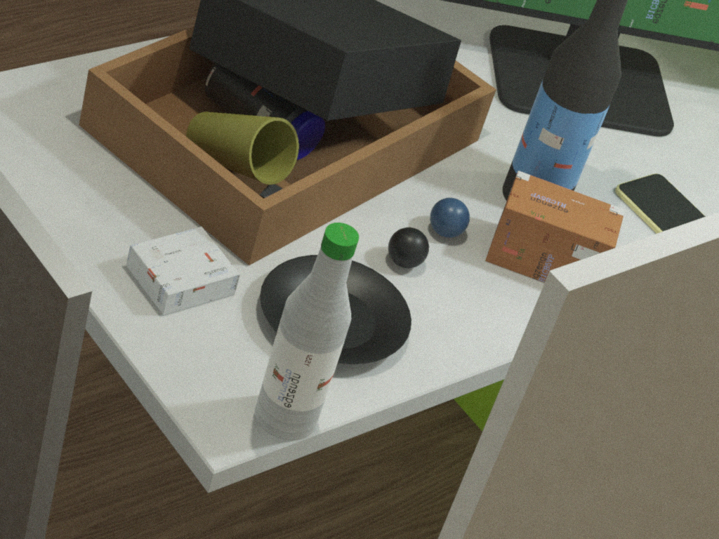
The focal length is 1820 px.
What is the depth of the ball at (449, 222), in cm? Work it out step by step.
Real size ≈ 4.2 cm
Opposite edges: (449, 197), (449, 237)
Size in the image = 237 - 197 = 40 px
Depth = focal length × real size / size in the image = 1820 × 4.2 / 40 = 191.1 cm
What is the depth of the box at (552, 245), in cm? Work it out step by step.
Real size ≈ 10.1 cm
Opposite edges: (540, 281), (572, 191)
Size in the image = √((572 - 540)² + (281 - 191)²) = 96 px
Depth = focal length × real size / size in the image = 1820 × 10.1 / 96 = 191.5 cm
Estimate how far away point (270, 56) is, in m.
1.89
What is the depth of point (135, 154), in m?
1.90
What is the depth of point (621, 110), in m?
2.19
